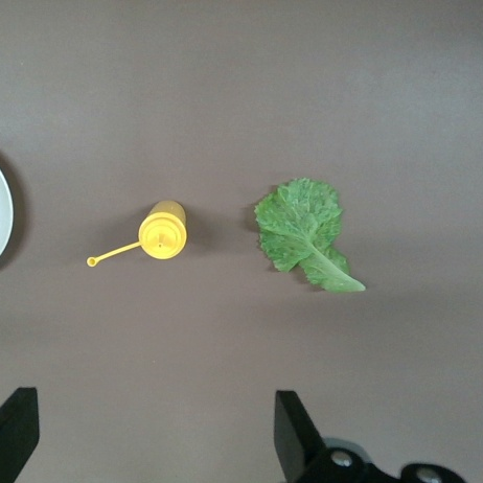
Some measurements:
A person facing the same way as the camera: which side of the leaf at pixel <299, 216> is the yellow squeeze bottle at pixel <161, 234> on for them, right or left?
left
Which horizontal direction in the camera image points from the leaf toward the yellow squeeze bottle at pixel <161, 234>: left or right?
left
